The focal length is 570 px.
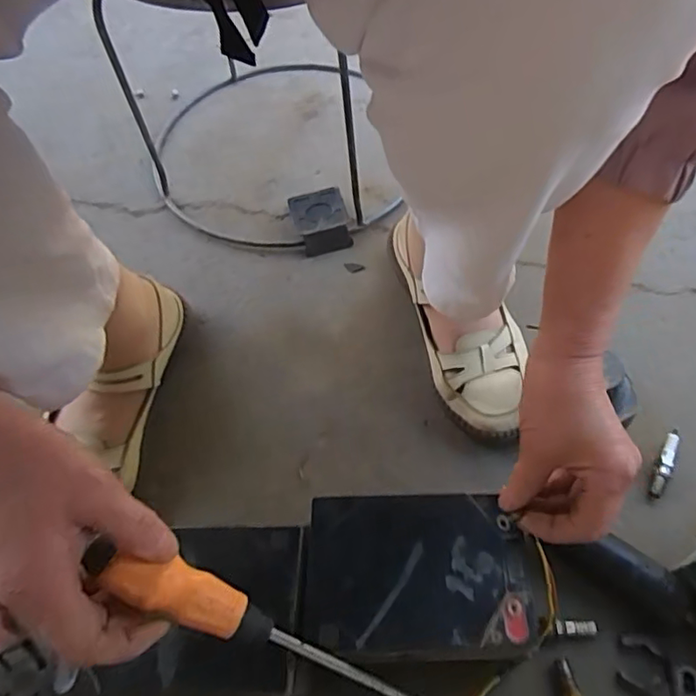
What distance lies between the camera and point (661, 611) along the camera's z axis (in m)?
0.424

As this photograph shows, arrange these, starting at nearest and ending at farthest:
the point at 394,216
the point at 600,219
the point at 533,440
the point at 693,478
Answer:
1. the point at 600,219
2. the point at 533,440
3. the point at 693,478
4. the point at 394,216

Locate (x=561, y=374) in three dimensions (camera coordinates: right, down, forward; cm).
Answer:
(13.6, 1.6, 35.0)

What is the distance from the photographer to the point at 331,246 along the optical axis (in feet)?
2.111

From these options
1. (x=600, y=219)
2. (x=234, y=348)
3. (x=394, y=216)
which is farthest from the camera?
(x=394, y=216)

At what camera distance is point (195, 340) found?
60.2 centimetres

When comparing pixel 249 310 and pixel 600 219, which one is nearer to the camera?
pixel 600 219

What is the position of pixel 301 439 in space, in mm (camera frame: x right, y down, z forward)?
(-41, 83, 549)

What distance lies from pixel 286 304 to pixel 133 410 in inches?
7.35

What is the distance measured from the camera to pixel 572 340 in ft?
1.127

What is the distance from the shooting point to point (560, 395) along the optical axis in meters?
0.351

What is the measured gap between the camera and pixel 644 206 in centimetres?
30.1

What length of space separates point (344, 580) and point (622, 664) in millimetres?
227

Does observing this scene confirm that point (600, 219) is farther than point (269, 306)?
No

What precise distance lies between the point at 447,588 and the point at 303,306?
32.8 centimetres

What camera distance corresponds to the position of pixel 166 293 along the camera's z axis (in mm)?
554

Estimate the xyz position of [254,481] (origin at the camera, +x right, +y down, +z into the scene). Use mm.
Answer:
(-80, 116, 529)

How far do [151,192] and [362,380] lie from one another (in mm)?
369

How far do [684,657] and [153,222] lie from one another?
0.666 metres

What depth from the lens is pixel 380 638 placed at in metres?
0.376

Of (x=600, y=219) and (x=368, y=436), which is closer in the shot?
(x=600, y=219)

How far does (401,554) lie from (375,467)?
0.137 metres

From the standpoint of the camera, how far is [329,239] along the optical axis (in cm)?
64.3
